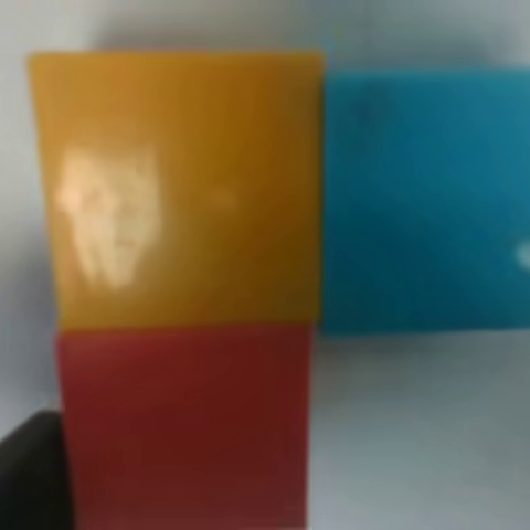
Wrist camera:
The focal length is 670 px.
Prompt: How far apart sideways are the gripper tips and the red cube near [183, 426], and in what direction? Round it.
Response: Left by 2 centimeters.

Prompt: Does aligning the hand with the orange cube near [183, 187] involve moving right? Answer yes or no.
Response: No.

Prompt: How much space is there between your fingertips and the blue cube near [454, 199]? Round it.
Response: Approx. 5 centimeters.

